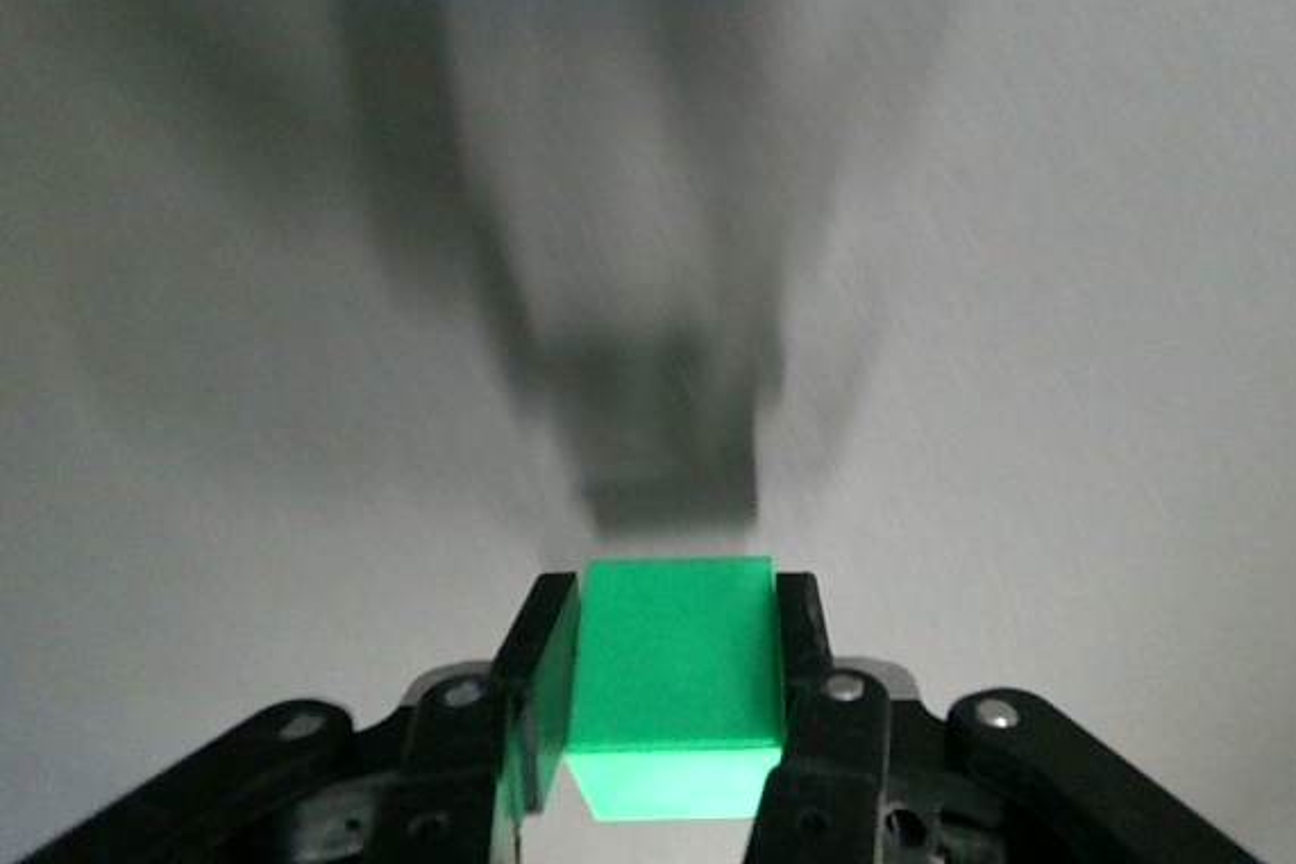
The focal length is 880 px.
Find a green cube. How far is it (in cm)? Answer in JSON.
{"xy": [677, 729], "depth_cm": 13.1}
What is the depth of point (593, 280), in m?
0.147
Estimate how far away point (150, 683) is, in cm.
21.2
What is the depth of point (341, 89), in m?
0.128
